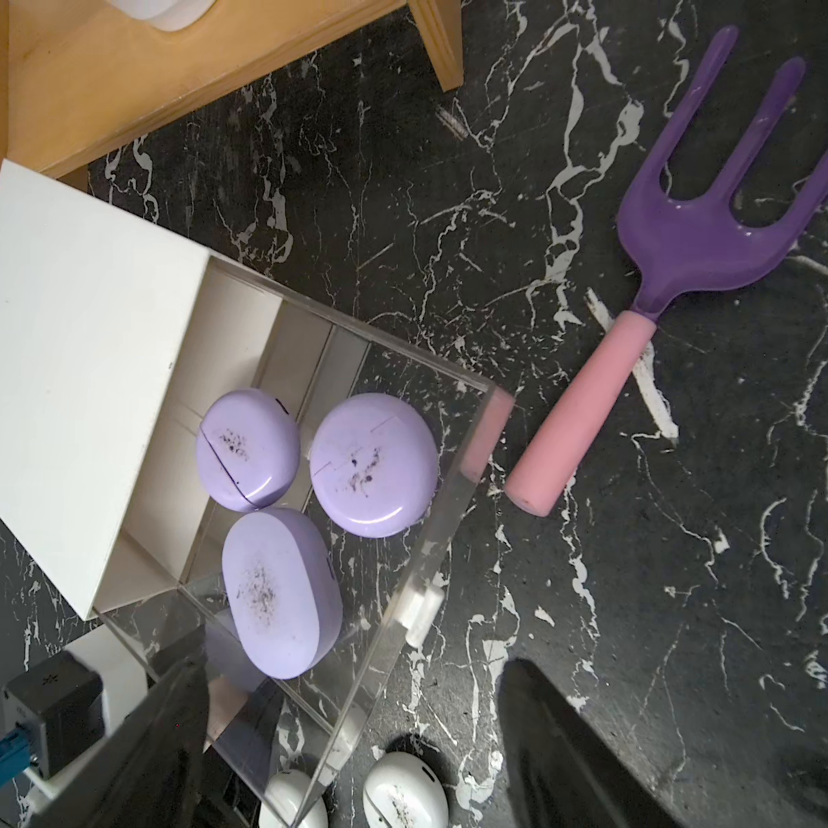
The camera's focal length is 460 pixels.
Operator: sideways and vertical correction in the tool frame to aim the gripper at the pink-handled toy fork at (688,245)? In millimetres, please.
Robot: 154 to the right and 59 up
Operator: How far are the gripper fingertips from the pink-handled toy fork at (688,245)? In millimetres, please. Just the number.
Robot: 233
